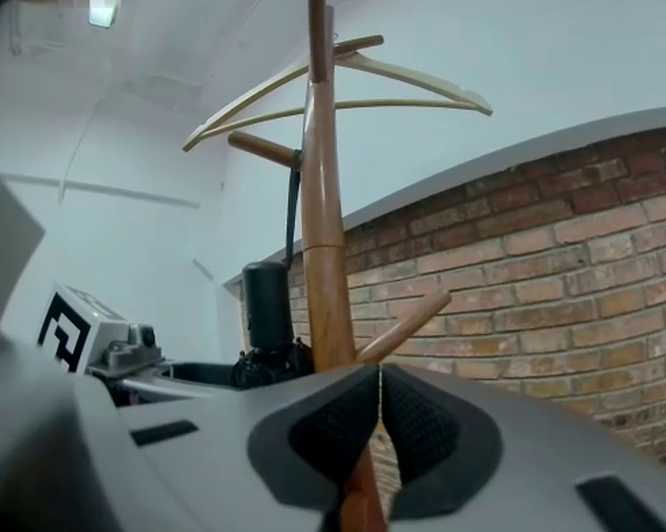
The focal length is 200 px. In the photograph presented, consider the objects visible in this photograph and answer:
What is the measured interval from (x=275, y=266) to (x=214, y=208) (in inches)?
82.19

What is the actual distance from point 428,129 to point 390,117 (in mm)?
149

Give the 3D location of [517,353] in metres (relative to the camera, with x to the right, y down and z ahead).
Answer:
(0.407, 0.207, 0.328)

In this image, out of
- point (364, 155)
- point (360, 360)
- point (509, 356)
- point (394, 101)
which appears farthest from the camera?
point (364, 155)

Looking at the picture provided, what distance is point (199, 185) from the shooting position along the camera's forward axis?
1.79m

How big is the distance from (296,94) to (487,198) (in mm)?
1188

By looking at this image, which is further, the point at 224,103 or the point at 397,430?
the point at 224,103

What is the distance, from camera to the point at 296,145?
0.88 m

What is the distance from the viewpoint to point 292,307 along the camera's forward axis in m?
1.05

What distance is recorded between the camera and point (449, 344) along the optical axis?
460 mm

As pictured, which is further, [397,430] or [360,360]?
[360,360]

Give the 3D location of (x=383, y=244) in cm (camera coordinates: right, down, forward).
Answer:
(16.2, -6.8, 64.2)

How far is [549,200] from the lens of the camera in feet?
0.94

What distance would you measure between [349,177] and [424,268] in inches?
13.71

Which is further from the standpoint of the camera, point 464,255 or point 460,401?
point 464,255

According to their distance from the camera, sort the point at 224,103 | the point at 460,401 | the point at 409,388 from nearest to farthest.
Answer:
1. the point at 460,401
2. the point at 409,388
3. the point at 224,103

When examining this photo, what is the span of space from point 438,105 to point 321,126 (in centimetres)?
15.8

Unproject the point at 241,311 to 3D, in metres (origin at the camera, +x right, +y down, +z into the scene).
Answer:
(-0.792, 0.385, 1.731)

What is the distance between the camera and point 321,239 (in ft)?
0.49

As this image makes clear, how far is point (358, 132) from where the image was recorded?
582 mm

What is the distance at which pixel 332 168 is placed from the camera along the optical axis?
0.16 meters

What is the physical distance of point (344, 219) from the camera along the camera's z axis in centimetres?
60.6

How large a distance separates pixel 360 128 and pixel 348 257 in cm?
44.6
